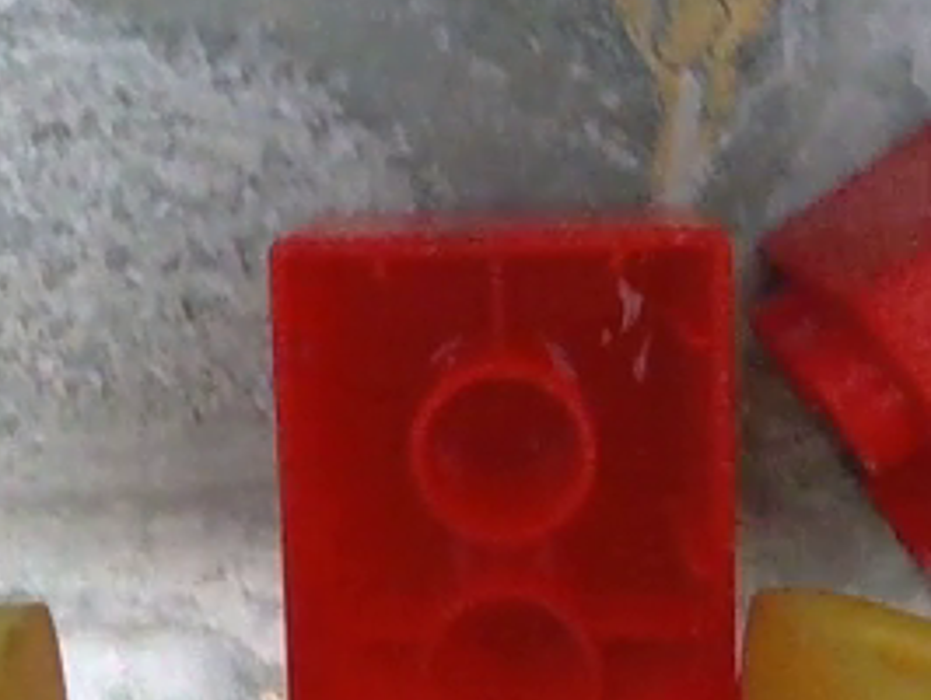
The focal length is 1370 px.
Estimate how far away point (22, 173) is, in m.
0.119
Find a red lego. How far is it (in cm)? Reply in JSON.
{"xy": [505, 400], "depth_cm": 9.6}
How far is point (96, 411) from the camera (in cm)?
12.0
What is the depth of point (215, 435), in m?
0.119
